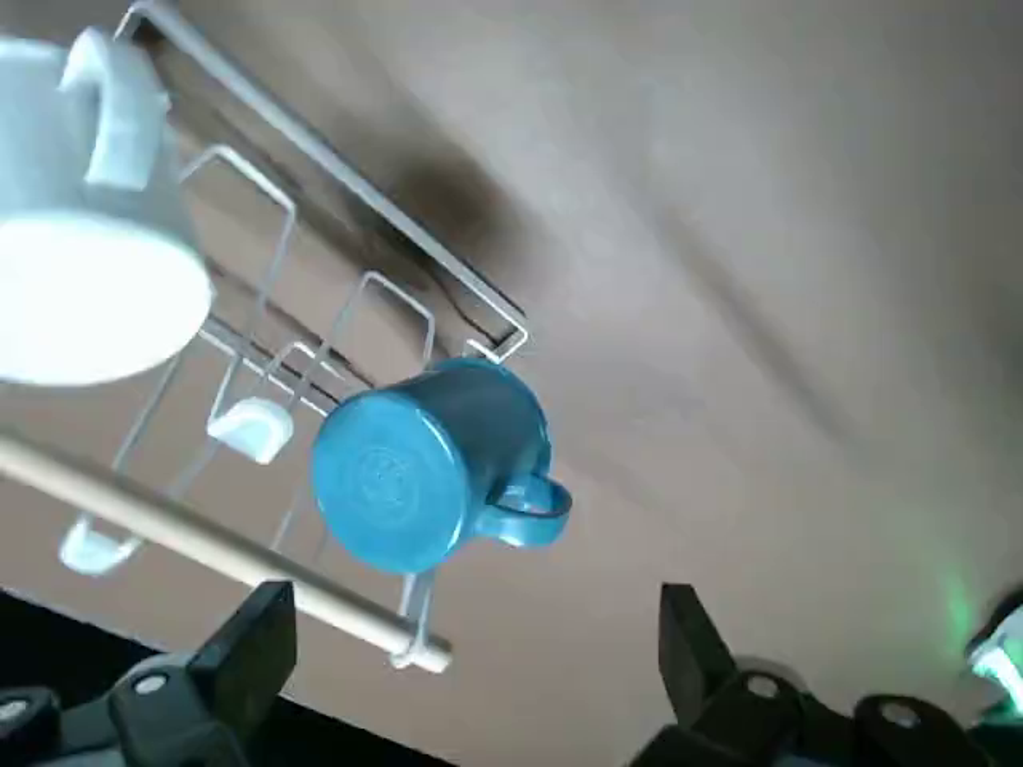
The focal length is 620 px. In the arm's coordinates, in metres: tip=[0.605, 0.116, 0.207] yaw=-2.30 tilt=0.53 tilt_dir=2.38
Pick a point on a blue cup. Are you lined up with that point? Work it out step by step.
Blue cup: pixel (429, 464)
Going straight down, the gripper lands at: (510, 245)
Gap right in the picture ≈ -0.021 m
Gap up in the picture ≈ -0.004 m
Picture right, in the arm's axes = (cos(yaw), sin(yaw)) = (cos(-2.30), sin(-2.30)) = (-0.666, -0.746)
Picture up, in the arm's axes = (-sin(yaw), cos(yaw)) = (0.746, -0.666)
Move = gap right · picture right + gap up · picture up = -0.021 · (-0.666, -0.746) + (-0.004) · (0.746, -0.666) = (0.011, 0.018) m
New position = tip + move = (0.605, 0.116) + (0.011, 0.018) = (0.616, 0.134) m
Distance to move = √(0.011² + 0.018²) = 0.021 m
Lined up (within 0.02 m)? 0.021 ≥ 0.02, so no
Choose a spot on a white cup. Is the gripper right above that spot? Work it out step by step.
White cup: pixel (87, 272)
Going straight down, the gripper lands at: (510, 245)
Gap right in the picture ≈ -0.099 m
Gap up in the picture ≈ 0.067 m, ignoring height (the point only appears below the landing spot because of the viewpoint)
Picture right, in the arm's axes = (cos(yaw), sin(yaw)) = (cos(-2.30), sin(-2.30)) = (-0.666, -0.746)
Picture up, in the arm's axes = (-sin(yaw), cos(yaw)) = (0.746, -0.666)
Move = gap right · picture right + gap up · picture up = -0.099 · (-0.666, -0.746) + 0.067 · (0.746, -0.666) = (0.116, 0.029) m
New position = tip + move = (0.605, 0.116) + (0.116, 0.029) = (0.721, 0.145) m
Distance to move = √(0.116² + 0.029²) = 0.120 m
Lined up (within 0.02 m)? 0.120 ≥ 0.02, so no
